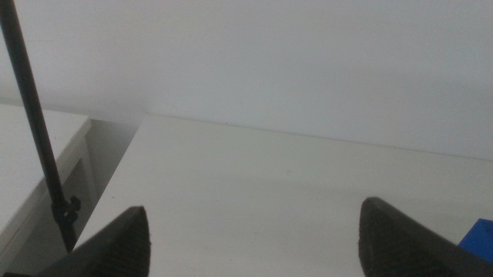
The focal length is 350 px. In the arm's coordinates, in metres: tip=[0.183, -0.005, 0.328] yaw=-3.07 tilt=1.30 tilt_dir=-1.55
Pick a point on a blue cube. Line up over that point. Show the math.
Blue cube: pixel (481, 238)
Where the gripper would land: below the picture
Error right in the picture ≈ 0.279 m
Error up in the picture ≈ 0.159 m
Picture right, in the arm's axes = (cos(yaw), sin(yaw)) = (cos(-3.07), sin(-3.07)) = (-0.997, -0.072)
Picture up, in the arm's axes = (-sin(yaw), cos(yaw)) = (0.072, -0.997)
Move = error right × picture right + error up × picture up = 0.279 × (-0.997, -0.072) + 0.159 × (0.072, -0.997) = (-0.267, -0.179) m
Target = tip + move = (0.183, -0.005) + (-0.267, -0.179) = (-0.084, -0.184) m
Distance to move = √((-0.267)² + (-0.179)²) = 0.321 m
Lined up before moving (within 0.02 m)? 0.321 ≥ 0.02, so no
